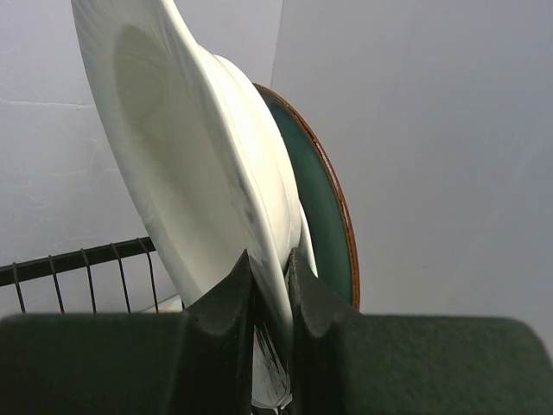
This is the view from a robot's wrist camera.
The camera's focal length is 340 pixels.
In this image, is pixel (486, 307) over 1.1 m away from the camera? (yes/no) No
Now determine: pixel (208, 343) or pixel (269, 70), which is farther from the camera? Pixel (269, 70)
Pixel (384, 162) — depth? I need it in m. 0.477 m
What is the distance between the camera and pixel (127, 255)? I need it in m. 0.297 m
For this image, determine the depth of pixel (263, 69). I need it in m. 0.547 m
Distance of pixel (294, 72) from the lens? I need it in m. 0.536 m
